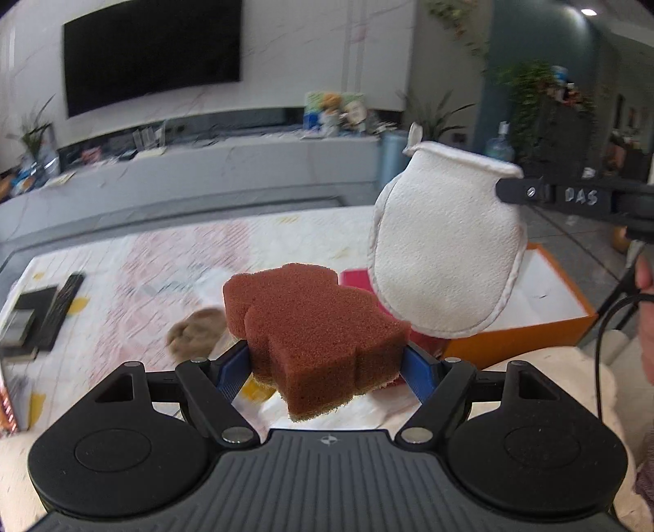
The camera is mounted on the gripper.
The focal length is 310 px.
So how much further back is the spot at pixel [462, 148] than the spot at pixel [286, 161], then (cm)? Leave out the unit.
59
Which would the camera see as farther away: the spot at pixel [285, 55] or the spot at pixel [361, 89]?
spot at pixel [361, 89]
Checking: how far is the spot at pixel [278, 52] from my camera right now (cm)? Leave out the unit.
161
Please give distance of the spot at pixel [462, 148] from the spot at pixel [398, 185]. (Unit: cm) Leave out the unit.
278
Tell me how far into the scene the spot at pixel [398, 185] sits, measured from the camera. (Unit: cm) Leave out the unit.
25
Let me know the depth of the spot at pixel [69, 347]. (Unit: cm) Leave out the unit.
42
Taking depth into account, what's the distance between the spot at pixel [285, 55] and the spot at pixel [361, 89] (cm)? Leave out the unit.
61
